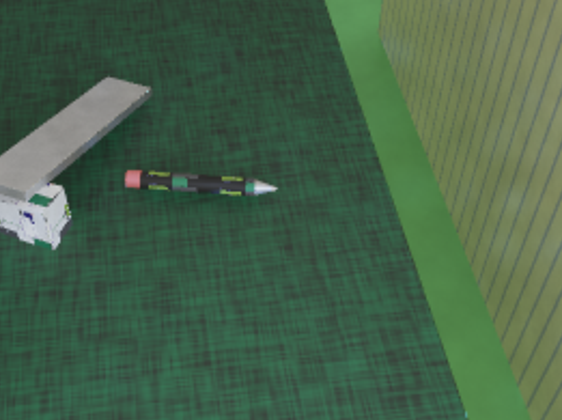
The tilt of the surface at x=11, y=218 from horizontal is 90°.
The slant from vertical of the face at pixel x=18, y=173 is 76°.
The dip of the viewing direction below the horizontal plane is 47°.
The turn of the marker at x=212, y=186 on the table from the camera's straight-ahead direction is 86°.
